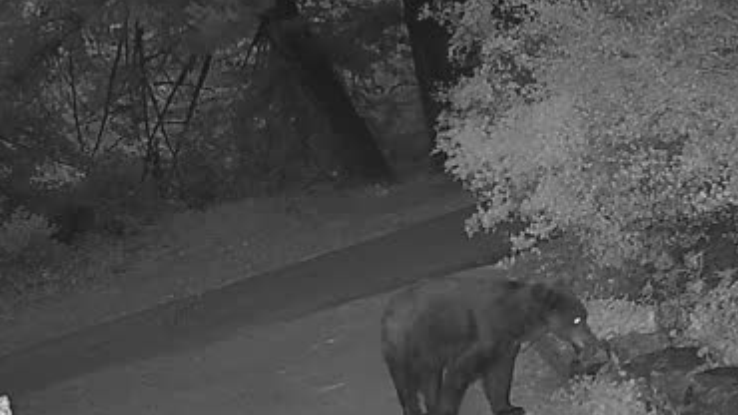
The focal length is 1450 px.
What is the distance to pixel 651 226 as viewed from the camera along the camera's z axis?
8.16 metres

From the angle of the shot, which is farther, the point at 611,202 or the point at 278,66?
the point at 278,66

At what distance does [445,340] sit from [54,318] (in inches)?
280

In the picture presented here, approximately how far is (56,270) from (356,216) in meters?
3.26

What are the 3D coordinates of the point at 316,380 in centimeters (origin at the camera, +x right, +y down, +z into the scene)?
(-32, 105, 888)

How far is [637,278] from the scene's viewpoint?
8306mm

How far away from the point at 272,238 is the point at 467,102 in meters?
6.09

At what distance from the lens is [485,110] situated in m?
9.34

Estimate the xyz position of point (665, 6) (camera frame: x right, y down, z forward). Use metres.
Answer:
(1.63, -1.10, 7.91)

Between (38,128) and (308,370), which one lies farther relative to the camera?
(38,128)

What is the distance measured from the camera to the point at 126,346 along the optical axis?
11.3 meters

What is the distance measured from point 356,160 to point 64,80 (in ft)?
14.6

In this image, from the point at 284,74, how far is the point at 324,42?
58 cm

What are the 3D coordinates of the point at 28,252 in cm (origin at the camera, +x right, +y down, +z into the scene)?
(-358, 48, 1560)

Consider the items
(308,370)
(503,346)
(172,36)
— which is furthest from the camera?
(172,36)

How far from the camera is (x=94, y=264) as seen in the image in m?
15.5

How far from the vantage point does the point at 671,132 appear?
24.9 feet

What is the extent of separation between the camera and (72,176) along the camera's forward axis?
688 inches

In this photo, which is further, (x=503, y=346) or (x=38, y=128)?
(x=38, y=128)

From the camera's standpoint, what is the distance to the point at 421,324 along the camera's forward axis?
7231 millimetres

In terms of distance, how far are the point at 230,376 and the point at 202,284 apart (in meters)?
4.20

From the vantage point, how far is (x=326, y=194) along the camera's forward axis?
15.9m

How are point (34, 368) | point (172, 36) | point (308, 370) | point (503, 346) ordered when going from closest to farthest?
point (503, 346) → point (308, 370) → point (34, 368) → point (172, 36)
